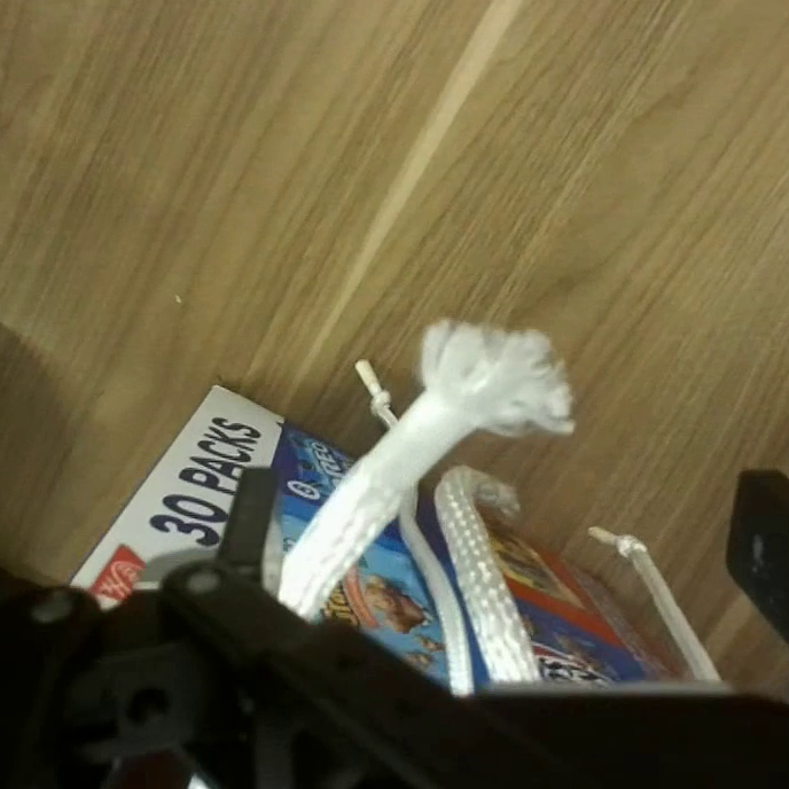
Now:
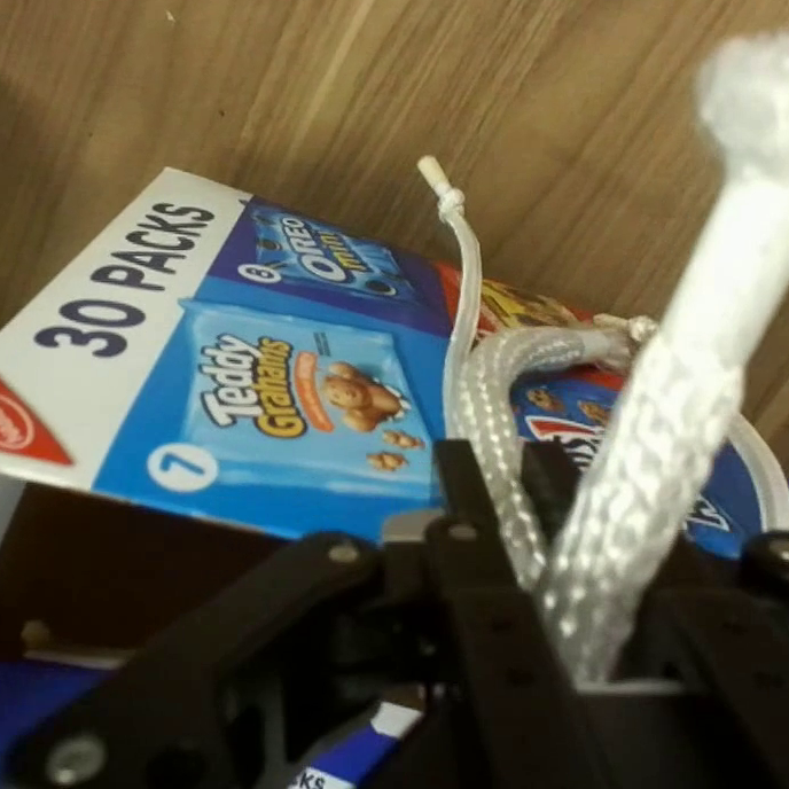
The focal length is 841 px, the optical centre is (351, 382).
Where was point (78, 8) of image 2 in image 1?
[99, 290]
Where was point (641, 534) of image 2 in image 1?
moved
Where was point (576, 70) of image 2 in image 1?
hidden
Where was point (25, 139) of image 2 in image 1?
[45, 395]
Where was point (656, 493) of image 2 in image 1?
moved
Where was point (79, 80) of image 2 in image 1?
[96, 348]
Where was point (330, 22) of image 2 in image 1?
[317, 307]
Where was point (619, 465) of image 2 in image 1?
moved
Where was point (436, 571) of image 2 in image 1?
on the gripper
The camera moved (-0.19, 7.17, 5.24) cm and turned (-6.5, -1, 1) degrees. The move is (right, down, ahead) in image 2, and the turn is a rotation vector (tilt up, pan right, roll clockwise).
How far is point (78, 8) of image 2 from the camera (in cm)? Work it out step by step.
In image 1: (99, 290)
Lens distortion: small
Corrected for the turn = (99, 290) rotated by (6.5, 1, -1) degrees = (108, 197)
Parallax in y = 197 − 8 = 189 px
Pixels from centre = 197 − 382 = -185 px
Depth = (focal length × move down − pixels from centre × move ahead) ÷ parallax = (841 × 7.17 − (-185) × 5.24) ÷ 189 = (6029.97 − (-969.4)) ÷ 189 = 6999.37 ÷ 189 = 37.0 cm
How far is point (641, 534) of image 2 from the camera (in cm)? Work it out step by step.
In image 1: it moved, so can't triangulate
Depth by eye ≈ 12.2 cm
